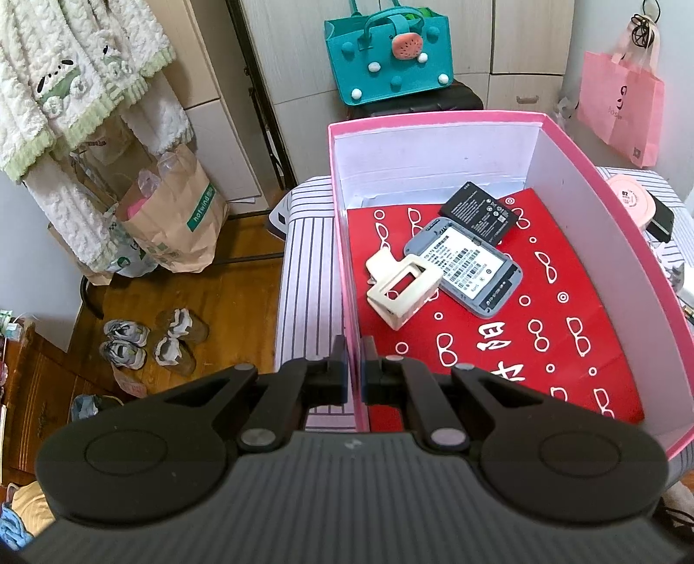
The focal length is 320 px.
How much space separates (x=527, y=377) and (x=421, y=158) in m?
0.21

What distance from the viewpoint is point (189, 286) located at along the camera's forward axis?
1165 millimetres

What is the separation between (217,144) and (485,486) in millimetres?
1217

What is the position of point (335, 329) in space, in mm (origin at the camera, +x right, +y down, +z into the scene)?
(-12, 50, 261)

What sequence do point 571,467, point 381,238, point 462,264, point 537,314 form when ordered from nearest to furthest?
1. point 571,467
2. point 537,314
3. point 462,264
4. point 381,238

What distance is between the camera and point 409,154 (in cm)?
27.5

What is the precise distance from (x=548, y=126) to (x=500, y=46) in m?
0.84

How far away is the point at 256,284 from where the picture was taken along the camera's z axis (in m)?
1.12

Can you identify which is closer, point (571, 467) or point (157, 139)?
point (571, 467)

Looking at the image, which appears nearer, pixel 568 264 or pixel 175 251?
pixel 568 264

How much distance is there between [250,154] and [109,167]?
0.58 m

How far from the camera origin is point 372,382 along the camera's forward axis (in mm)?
95

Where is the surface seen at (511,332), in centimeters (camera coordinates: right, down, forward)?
(12.3, 4.9, 22.3)

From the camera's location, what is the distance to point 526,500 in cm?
3.9

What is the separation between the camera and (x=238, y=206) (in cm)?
128.2

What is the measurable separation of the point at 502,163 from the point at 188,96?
1.01m

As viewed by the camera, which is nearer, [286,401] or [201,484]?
[201,484]

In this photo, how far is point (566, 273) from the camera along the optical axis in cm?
23.5

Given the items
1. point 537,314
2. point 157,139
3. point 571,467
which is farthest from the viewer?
point 157,139

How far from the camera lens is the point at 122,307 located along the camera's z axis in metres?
1.15

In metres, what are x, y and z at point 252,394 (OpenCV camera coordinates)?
(-0.027, 0.035, 0.081)

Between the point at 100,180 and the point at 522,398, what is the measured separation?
56.58 inches

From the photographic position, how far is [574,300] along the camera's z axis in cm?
21.9
